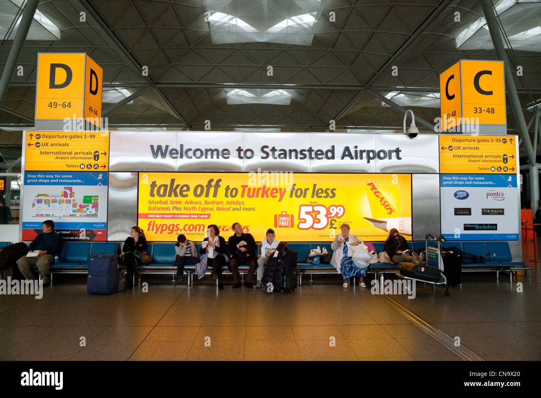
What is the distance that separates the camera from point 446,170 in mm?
8602

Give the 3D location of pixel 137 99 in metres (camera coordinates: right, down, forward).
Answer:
(-9.12, -6.83, 23.48)

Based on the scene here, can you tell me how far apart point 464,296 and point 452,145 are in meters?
3.91

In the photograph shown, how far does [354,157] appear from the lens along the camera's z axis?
8.51 meters

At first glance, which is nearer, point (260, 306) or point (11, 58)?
point (260, 306)

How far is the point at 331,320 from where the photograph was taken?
5.01m

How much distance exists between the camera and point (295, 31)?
49.4 feet

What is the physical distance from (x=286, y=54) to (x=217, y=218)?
11510 millimetres

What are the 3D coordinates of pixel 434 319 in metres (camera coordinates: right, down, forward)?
(2.42, 1.78, 5.04)

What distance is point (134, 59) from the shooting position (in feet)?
52.4

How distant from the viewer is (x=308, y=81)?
1872 cm

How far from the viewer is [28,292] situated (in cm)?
668

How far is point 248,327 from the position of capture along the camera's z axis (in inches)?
183

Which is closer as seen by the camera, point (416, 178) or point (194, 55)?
point (416, 178)

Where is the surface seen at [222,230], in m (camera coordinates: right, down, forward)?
(-1.19, 0.77, 8.35)

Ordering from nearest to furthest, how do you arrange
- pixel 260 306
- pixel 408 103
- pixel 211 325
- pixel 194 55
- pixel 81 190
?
pixel 211 325
pixel 260 306
pixel 81 190
pixel 194 55
pixel 408 103

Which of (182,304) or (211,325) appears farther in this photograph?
(182,304)

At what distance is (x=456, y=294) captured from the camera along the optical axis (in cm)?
668

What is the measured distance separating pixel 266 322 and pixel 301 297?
1.68 meters

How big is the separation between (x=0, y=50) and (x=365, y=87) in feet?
58.7

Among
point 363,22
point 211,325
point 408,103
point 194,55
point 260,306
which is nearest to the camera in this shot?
point 211,325

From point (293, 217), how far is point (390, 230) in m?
2.35

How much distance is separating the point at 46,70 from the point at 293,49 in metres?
11.1
